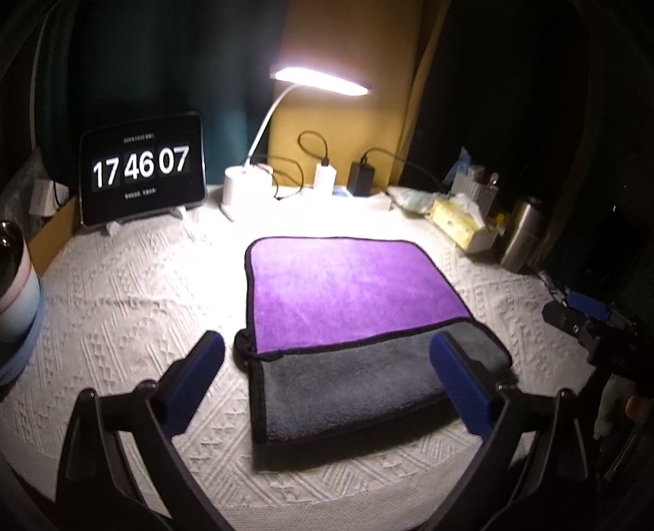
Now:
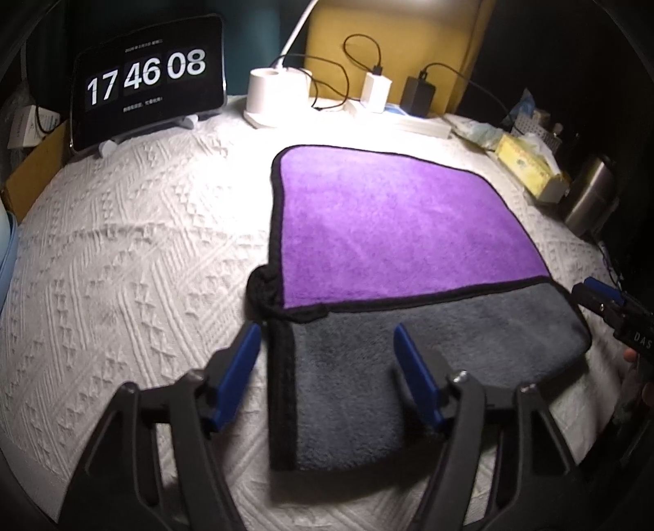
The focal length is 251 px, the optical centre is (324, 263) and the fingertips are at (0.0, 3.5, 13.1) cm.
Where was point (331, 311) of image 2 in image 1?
[285, 354]
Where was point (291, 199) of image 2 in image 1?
[258, 283]
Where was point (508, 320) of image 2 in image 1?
[416, 354]
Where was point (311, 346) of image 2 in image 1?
[273, 373]
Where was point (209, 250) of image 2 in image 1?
[207, 319]
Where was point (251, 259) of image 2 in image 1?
[236, 325]
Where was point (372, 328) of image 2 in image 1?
[310, 362]
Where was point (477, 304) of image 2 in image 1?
[388, 345]
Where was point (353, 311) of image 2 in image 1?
[299, 353]
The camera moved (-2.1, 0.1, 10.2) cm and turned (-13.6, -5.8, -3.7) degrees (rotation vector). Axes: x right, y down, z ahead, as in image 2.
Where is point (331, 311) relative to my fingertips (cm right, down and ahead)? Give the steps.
Match in image 1: (285, 354)
Lens distortion: too large to triangulate
Estimated depth ≈ 14.3 cm
Right of the camera = (x - centre x) × depth / focal length = (331 - 324) × 14.3 / 251 = 0.4 cm
Down from the camera = (y - centre y) × depth / focal length = (311 - 263) × 14.3 / 251 = 2.7 cm
From the fingertips = (right, down, depth) - fingertips = (0.4, 2.7, 14.3) - (0.0, 3.5, 13.1) = (0.4, -0.8, 1.2) cm
If I closed now, would that point be between the fingertips? maybe
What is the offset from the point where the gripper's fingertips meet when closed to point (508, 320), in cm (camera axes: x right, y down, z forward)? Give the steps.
Match in image 1: (416, 354)
Lens distortion: too large to triangulate
Estimated depth ≈ 15.3 cm
Right of the camera ≈ 14.3 cm
Down from the camera ≈ 4.5 cm
From the fingertips = (right, down, depth) - fingertips = (14.3, 4.5, 15.3) - (0.0, 3.5, 13.1) = (14.3, 1.0, 2.2) cm
If I closed now, would that point be between the fingertips? no
